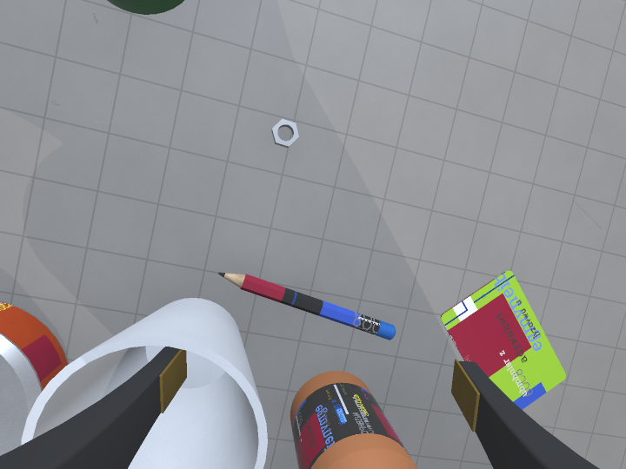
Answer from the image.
Question: Distance of the pencil @ (311, 305) relative to the card @ (505, 340)?
(1) 20.9 centimetres
(2) 12.8 centimetres
(3) 7.8 centimetres
(4) 34.1 centimetres
Answer: 2

Question: Between the cup @ (198, 409) and the card @ (505, 340), what's closest to the camera?
(1) the card
(2) the cup
Answer: 2

Question: Tell me how far into the scene the pencil @ (311, 305) sits, measured from the camera.
(1) 84.9 centimetres
(2) 21.3 centimetres
(3) 169.4 centimetres
(4) 42.5 centimetres
Answer: 2

Question: Report the depth value at the spot at pixel (305, 315).
(1) 11.3 centimetres
(2) 22.2 centimetres
(3) 5.8 centimetres
Answer: 2

Question: Can you tell how far the nut @ (289, 125) is from the camera?
(1) 20.4 centimetres
(2) 6.8 centimetres
(3) 35.4 centimetres
(4) 11.7 centimetres
Answer: 1

Question: need distance the cup @ (198, 409) to the nut @ (289, 125)
(1) 15.2 centimetres
(2) 22.2 centimetres
Answer: 1

